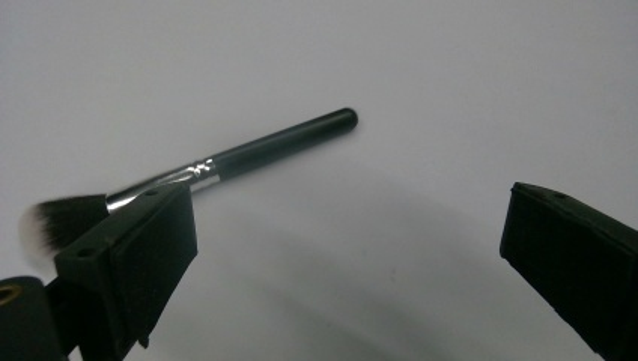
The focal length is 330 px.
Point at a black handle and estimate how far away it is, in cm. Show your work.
Pixel: (252, 155)
Endpoints: (217, 168), (355, 116)
Apparent size = √((355 − 217)² + (168 − 116)²) = 147 px
True size ≈ 7.0 cm
Depth = focal length × true size / apparent size = 330 × 7.0 / 147 = 15.7 cm
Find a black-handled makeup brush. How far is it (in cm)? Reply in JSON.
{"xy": [59, 220], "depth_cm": 12.9}
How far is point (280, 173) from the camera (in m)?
0.16
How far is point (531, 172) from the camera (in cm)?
16.5
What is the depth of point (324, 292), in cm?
13.0
